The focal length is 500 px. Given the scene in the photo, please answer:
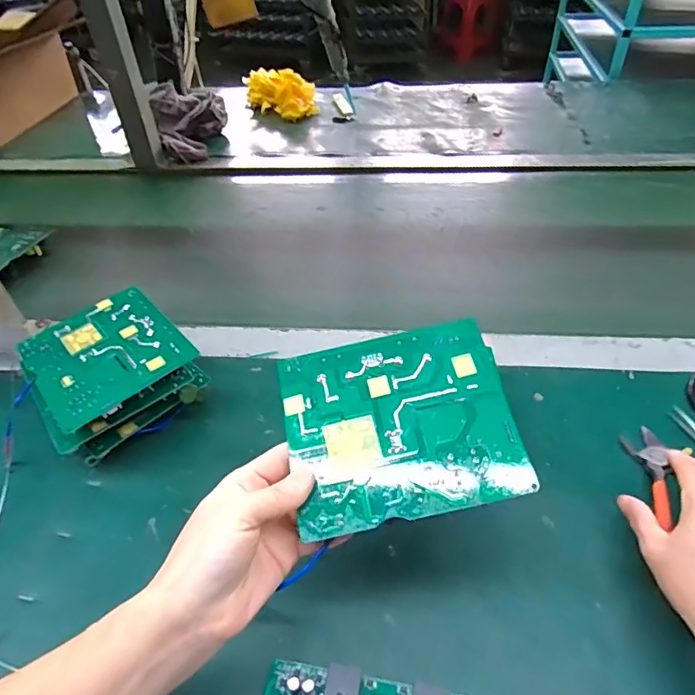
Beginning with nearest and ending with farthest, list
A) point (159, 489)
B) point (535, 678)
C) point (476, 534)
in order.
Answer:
point (535, 678) < point (476, 534) < point (159, 489)

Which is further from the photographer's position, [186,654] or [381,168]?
[381,168]

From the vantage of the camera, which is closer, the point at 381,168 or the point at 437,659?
the point at 437,659

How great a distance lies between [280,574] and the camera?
279 mm

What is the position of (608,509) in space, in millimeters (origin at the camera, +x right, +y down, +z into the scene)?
(196, 122, 374)

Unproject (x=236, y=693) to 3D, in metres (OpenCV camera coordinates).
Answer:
(-0.068, 0.213, 0.305)

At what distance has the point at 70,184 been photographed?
869 millimetres

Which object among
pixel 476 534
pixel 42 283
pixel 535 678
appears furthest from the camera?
pixel 42 283

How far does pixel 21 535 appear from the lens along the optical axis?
38.1cm

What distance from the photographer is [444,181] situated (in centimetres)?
78.2

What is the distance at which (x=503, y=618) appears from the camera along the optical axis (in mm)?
331

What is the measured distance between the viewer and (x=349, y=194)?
2.483 ft

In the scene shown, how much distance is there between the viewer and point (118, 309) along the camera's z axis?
462mm

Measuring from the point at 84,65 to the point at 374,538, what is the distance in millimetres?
1313

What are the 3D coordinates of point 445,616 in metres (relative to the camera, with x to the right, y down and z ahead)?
(0.066, 0.181, 0.333)

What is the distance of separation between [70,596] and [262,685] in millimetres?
154

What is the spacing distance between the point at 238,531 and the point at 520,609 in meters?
0.211

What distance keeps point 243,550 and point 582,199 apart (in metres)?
0.684

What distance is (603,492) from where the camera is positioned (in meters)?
0.384

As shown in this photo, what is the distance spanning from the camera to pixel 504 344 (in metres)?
0.496

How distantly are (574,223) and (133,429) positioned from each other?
2.019 ft

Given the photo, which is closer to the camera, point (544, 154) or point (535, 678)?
point (535, 678)

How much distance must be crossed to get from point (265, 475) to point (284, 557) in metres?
0.048
